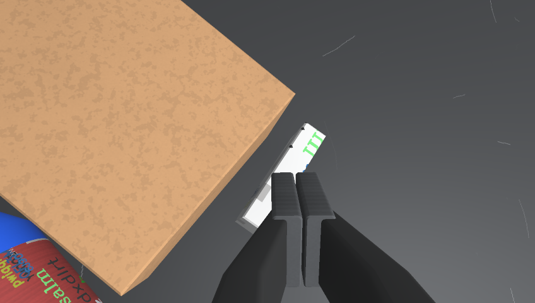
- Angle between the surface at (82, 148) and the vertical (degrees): 90
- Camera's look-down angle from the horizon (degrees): 69
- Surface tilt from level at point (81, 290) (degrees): 78
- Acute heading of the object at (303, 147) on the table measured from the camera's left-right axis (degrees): 57
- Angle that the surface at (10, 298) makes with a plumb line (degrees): 60
